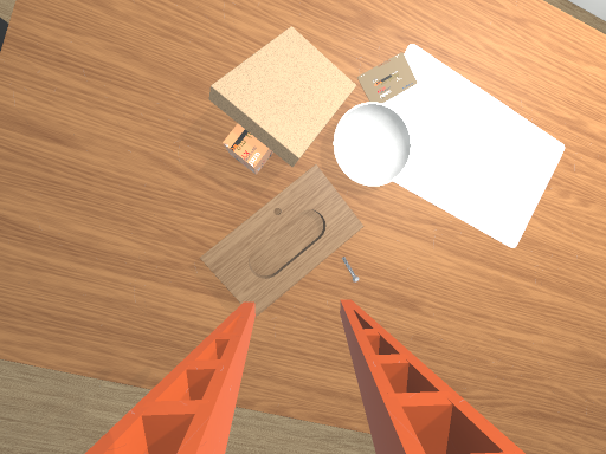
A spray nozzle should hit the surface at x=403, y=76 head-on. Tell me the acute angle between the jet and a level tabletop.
90°
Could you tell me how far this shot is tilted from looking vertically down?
9°
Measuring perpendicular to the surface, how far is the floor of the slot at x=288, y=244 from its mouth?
1.7 centimetres
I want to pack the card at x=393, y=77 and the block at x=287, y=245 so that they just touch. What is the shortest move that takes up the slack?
13.9 centimetres
